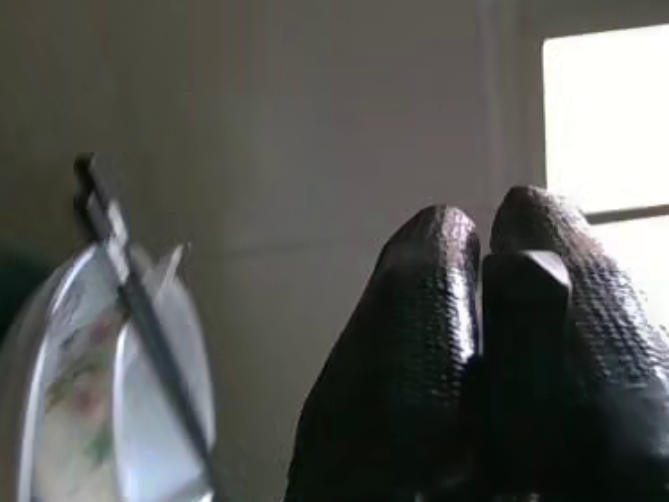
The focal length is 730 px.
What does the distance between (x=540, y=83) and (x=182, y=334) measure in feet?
1.102

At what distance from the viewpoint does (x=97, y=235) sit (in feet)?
1.018

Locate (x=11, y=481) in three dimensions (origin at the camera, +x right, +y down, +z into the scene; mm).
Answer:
(-115, 82, 286)

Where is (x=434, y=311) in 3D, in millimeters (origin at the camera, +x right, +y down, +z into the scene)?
(10, 6, 69)

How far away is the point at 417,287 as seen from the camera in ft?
0.236

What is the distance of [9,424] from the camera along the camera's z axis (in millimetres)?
295

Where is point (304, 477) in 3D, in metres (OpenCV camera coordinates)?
(-0.002, 0.019, 0.064)

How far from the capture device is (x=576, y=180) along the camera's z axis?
65.5cm

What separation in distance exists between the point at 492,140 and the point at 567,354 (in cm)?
44.6

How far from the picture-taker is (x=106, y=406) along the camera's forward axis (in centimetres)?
30.9

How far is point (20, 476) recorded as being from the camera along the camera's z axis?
0.933ft

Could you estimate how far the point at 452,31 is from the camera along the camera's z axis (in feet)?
1.508

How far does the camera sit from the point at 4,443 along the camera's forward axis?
293 mm

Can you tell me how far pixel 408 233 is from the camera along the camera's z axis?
8.8 centimetres
